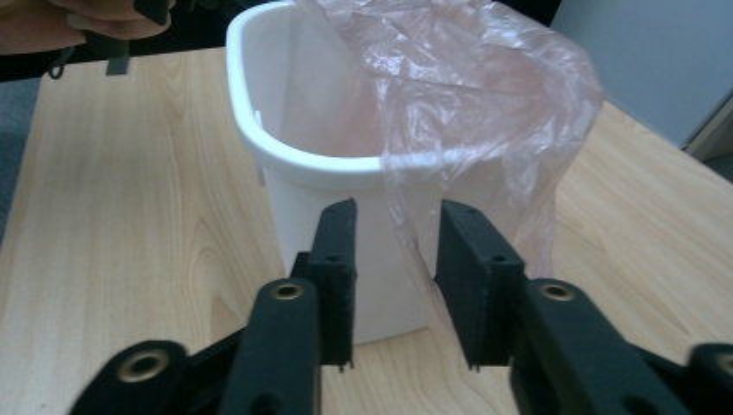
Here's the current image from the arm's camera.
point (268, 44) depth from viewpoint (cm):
19.7
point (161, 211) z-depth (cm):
28.8
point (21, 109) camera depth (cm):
131.9
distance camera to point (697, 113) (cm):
122.1
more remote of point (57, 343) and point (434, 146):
point (57, 343)
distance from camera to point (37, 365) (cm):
20.8
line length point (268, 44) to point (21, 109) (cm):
163.6
